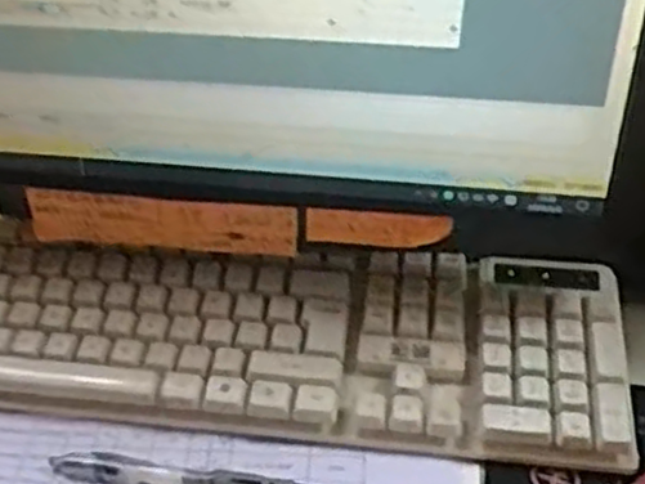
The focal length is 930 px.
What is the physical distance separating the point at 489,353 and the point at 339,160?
0.424 feet

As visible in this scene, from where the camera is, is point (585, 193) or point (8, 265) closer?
point (585, 193)

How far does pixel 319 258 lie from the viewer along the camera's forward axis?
1.791 ft

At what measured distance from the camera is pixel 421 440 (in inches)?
18.82

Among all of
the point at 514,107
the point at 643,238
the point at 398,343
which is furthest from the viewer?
the point at 643,238

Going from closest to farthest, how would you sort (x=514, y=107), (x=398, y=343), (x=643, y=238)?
(x=514, y=107), (x=398, y=343), (x=643, y=238)

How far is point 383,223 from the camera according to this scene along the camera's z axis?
489 mm

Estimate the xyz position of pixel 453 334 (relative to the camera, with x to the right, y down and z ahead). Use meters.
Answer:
(0.071, 0.050, 0.514)

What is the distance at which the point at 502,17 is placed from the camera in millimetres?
437

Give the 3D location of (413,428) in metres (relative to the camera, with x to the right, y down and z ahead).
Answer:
(0.046, 0.093, 0.477)

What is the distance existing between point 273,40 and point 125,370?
0.625ft

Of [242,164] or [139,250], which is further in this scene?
[139,250]

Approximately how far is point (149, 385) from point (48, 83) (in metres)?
0.167

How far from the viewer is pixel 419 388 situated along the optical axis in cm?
49.2

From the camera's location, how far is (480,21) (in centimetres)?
43.9

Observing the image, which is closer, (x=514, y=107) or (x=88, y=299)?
(x=514, y=107)

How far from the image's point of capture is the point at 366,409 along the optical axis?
48.3 cm

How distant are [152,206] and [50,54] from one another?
0.095 m

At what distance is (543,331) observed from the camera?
508 mm

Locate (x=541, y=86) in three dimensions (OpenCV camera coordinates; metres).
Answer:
(0.104, -0.074, 0.450)

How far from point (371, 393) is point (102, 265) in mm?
175

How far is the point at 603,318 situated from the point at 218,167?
22.3 centimetres

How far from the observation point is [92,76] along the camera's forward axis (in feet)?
1.542
